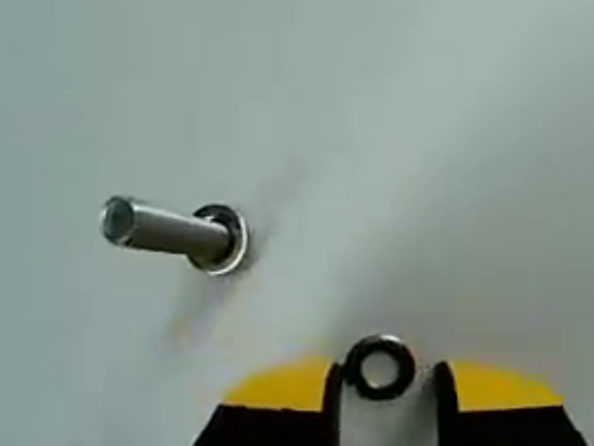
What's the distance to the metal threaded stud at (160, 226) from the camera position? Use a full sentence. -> The metal threaded stud at (160, 226) appears at a camera distance of 3.8 in.
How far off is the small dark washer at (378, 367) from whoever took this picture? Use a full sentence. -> The small dark washer at (378, 367) lies at roughly 5.1 in from the camera.
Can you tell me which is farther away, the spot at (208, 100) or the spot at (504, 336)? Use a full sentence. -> Of the spot at (208, 100) and the spot at (504, 336), the one with the larger depth is the spot at (208, 100).
